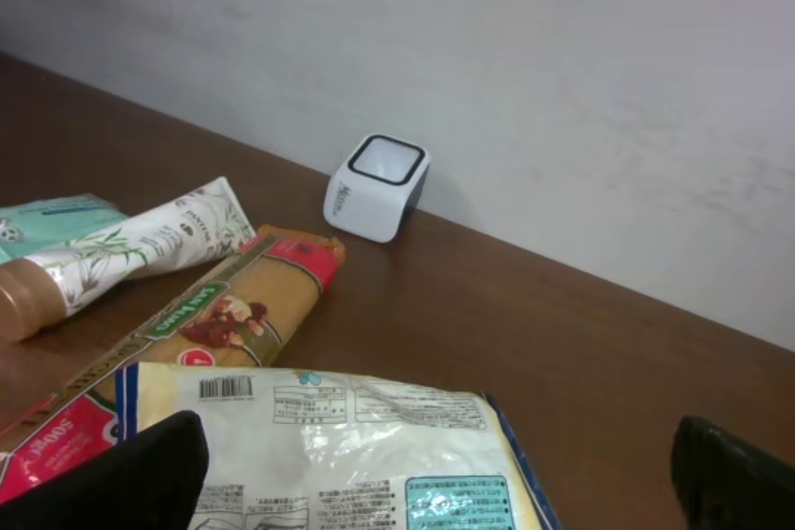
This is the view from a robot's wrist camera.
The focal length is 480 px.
jaw tip to the barcode at (225, 387) distance ... 191 mm
L/R of the bag at (340, 442) w.r.t. gripper ... left
Vertical direction from the gripper's centerline to the bag at (340, 442) in wrist view ... down
forward distance from the fingertips along the gripper's axis to the bag at (340, 442) ... 122 mm
